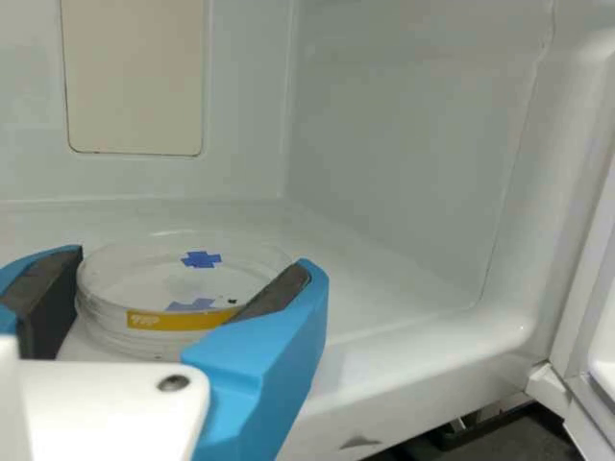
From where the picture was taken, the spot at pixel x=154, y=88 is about thirty-two centimetres away.
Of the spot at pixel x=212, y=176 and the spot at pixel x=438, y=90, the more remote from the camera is the spot at pixel x=212, y=176.
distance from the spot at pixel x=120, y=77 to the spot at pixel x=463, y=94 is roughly twenty-four centimetres
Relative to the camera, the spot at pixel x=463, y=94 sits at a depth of twenty-two centimetres.
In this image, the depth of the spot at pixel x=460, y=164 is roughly twenty-two centimetres.
